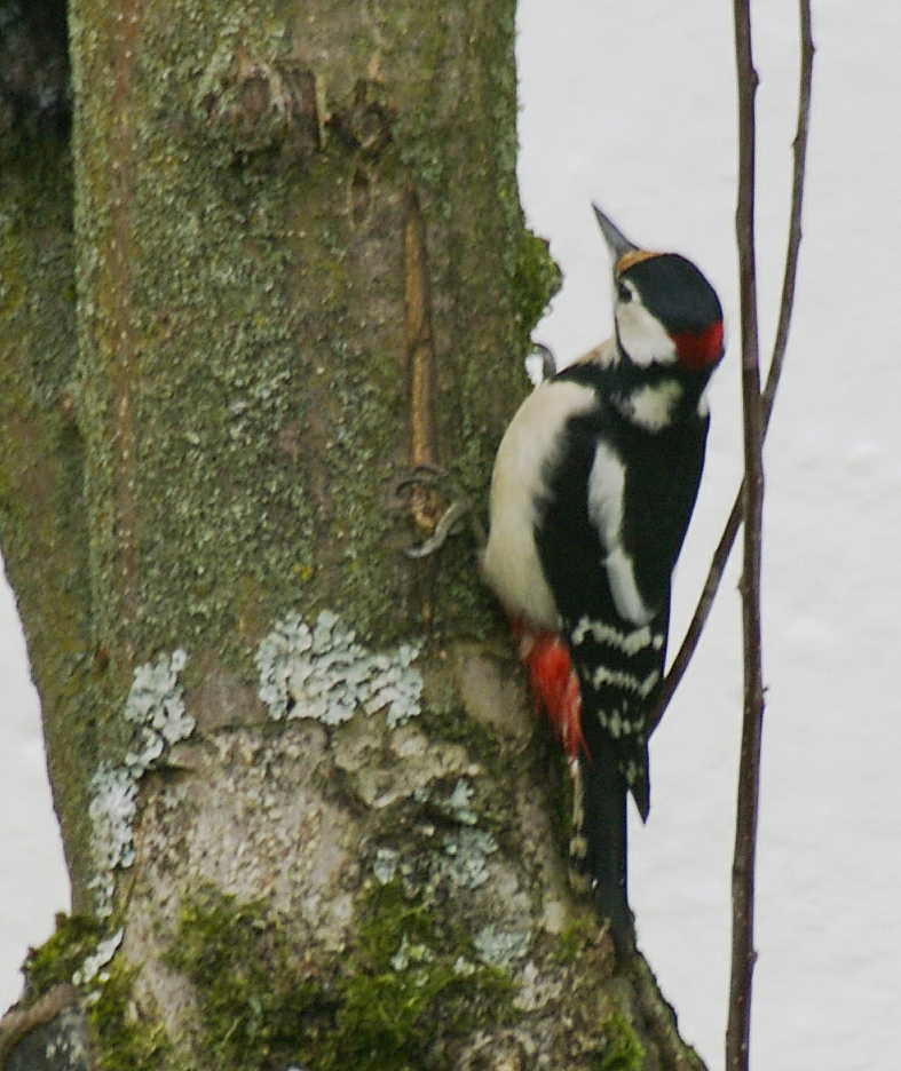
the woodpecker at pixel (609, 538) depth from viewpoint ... 72 cm.
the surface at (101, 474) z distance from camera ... 63 cm.
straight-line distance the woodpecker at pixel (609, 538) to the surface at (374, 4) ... 18 cm.
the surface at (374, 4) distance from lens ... 62 cm.
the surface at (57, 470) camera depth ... 69 cm.
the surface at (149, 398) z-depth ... 62 cm.
